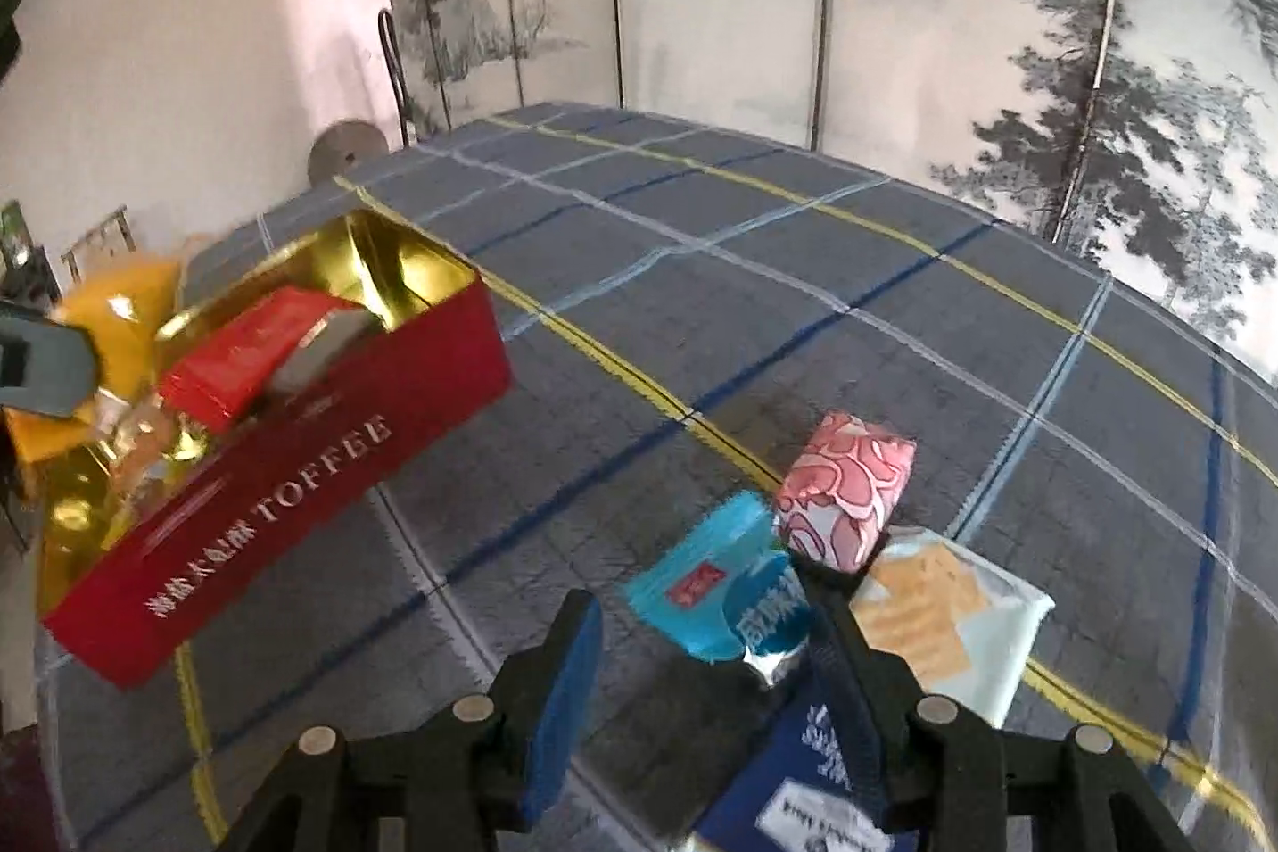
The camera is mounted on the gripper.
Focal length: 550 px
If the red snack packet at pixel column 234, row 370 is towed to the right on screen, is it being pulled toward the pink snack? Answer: yes
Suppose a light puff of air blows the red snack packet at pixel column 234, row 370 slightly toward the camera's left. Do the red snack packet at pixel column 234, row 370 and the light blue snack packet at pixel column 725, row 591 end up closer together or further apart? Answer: further apart
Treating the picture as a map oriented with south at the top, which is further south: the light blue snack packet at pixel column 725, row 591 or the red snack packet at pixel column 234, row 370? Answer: the red snack packet
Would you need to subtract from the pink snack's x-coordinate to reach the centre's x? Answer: yes
